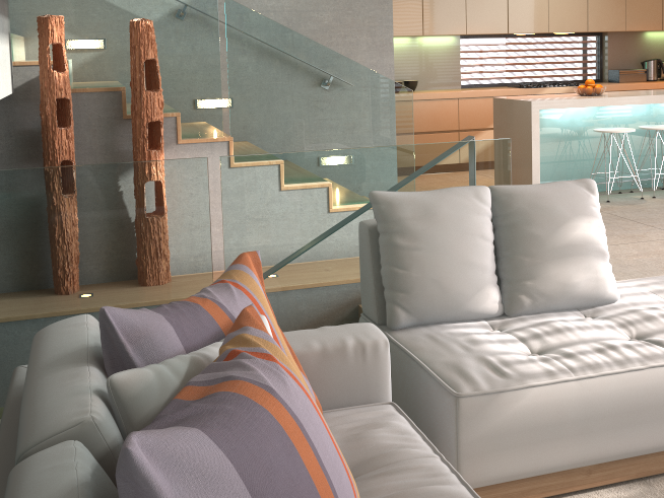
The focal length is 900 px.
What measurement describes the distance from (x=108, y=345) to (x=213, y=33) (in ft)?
13.2

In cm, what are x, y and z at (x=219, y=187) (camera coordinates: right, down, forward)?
(-72, -40, 581)

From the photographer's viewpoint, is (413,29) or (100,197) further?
(413,29)

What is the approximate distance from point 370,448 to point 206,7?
398 centimetres

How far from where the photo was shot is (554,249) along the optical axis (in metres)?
3.39

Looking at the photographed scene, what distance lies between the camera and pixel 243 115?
19.1ft

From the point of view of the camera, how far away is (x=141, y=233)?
3.71 metres

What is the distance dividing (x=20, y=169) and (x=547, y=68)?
8.47m

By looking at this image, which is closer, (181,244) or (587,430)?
(587,430)

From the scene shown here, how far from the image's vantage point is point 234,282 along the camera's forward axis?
93.9 inches

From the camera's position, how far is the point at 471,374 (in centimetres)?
278

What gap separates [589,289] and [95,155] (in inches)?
131

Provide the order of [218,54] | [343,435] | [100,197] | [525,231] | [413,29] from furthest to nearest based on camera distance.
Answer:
1. [413,29]
2. [218,54]
3. [100,197]
4. [525,231]
5. [343,435]

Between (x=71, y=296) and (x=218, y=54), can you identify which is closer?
(x=71, y=296)

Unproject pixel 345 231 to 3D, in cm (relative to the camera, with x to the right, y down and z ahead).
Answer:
(6, -8, 394)

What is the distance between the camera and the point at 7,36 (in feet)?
16.7

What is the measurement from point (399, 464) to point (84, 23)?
4101 millimetres

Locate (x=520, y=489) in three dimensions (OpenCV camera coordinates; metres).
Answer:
(0.58, 0.73, 2.82)

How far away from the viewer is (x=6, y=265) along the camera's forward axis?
11.8 feet

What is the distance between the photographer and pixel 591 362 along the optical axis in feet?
9.32

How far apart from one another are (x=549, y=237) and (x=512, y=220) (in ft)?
0.51

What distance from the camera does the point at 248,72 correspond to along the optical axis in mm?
5788

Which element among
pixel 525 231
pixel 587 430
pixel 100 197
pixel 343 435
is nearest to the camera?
pixel 343 435
